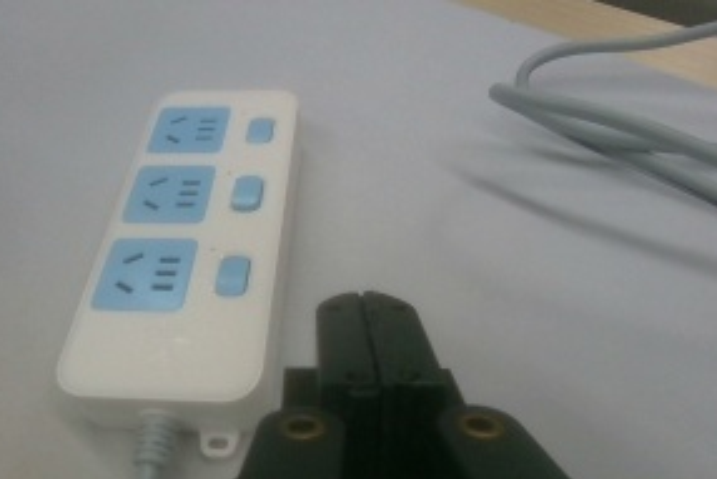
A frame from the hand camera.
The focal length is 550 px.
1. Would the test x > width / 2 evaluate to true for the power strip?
No
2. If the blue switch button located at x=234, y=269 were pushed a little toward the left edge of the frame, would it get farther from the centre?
Yes
